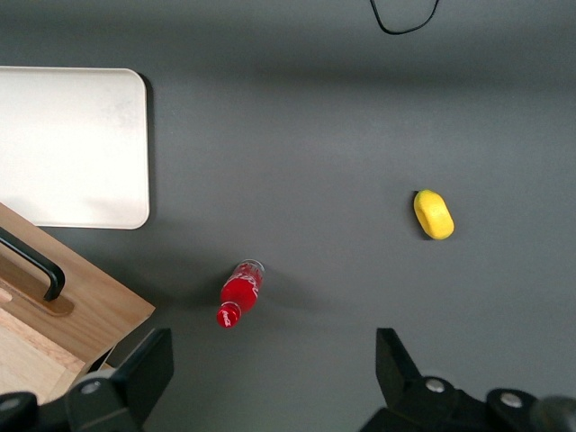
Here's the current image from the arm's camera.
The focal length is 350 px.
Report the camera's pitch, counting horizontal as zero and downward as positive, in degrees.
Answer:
82 degrees.
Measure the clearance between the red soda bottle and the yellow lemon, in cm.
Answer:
26.7 centimeters.
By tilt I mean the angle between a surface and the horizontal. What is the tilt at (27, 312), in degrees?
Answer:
87 degrees.
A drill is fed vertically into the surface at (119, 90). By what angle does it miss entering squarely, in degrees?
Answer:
1 degree.
